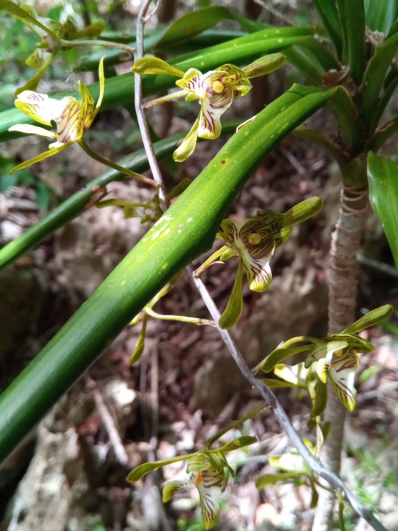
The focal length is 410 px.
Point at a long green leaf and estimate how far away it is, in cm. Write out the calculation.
Position in the image: (165, 35)
Opposite edges: (78, 68), (229, 11)
Apparent span = sqrt((229 - 78)^2 + (68 - 11)^2) = 161 px
Physical span ≈ 8.2 cm
Distance = focal length * physical span / apparent span = 410 * 8.2 / 161 = 20.9 cm
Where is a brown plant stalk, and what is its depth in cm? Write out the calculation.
Position in the image: (216, 312)
Opposite edges: (141, 7), (376, 528)
Apparent span = sqrt((376 - 141)^2 + (528 - 7)^2) = 572 px
Physical span ≈ 17.9 cm
Distance = focal length * physical span / apparent span = 410 * 17.9 / 572 = 12.8 cm
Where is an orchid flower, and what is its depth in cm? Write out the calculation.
Position in the image: (208, 92)
Opposite edges: (156, 103), (284, 62)
Apparent span = sqrt((284 - 156)^2 + (103 - 62)^2) = 134 px
Physical span ≈ 4.1 cm
Distance = focal length * physical span / apparent span = 410 * 4.1 / 134 = 12.5 cm
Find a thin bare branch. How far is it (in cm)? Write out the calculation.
Position in the image: (108, 425)
Opposite edges: (91, 379), (126, 466)
Apparent span = sqrt((126 - 91)^2 + (466 - 379)^2) = 94 px
Physical span ≈ 7.5 cm
Distance = focal length * physical span / apparent span = 410 * 7.5 / 94 = 32.7 cm
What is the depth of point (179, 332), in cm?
40.6
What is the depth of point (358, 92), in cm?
17.2
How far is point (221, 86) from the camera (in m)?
0.127
